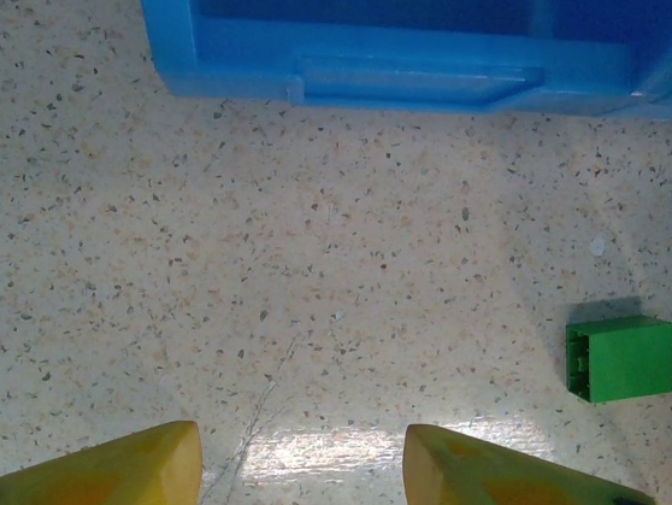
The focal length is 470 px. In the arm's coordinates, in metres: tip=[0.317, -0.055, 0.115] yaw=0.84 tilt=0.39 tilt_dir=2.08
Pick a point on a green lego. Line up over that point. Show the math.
Green lego: pixel (620, 358)
Spot straight below the gripper: (270, 332)
Error right in the picture ≈ 0.148 m
Error up in the picture ≈ -0.011 m
Picture right, in the arm's axes = (cos(yaw), sin(yaw)) = (cos(0.84), sin(0.84)) = (0.667, 0.745)
Picture up, in the arm's axes = (-sin(yaw), cos(yaw)) = (-0.745, 0.667)
Move = error right × picture right + error up × picture up = 0.148 × (0.667, 0.745) + (-0.011) × (-0.745, 0.667) = (0.107, 0.103) m
Goal = tip + move = (0.317, -0.055) + (0.107, 0.103) = (0.424, 0.048) m
Length of the move = √(0.107² + 0.103²) = 0.149 m
Lined up already (within 0.02 m)? 0.149 ≥ 0.02, so no
